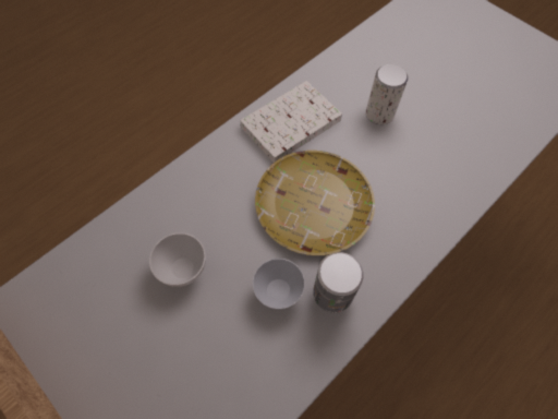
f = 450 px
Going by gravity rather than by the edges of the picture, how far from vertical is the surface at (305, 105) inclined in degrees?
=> 90 deg
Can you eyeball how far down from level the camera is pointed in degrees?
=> 62 deg
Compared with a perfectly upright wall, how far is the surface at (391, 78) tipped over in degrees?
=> 90 deg
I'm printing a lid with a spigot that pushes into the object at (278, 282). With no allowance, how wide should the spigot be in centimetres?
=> 8.9cm
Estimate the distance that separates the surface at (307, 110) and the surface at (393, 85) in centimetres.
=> 19.2cm
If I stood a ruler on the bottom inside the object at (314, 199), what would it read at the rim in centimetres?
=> 1.5cm
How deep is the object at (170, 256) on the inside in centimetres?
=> 5.0cm
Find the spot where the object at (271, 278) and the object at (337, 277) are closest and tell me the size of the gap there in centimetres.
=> 1.7cm
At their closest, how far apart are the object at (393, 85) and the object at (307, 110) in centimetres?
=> 5.9cm
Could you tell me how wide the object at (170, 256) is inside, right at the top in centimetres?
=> 9.4cm
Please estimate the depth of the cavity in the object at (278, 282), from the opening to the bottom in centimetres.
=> 4.2cm
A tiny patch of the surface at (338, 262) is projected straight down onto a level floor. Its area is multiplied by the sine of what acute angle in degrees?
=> 90 deg
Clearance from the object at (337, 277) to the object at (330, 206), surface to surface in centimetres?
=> 3.2cm
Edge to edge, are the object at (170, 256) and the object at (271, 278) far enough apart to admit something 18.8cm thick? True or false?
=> False
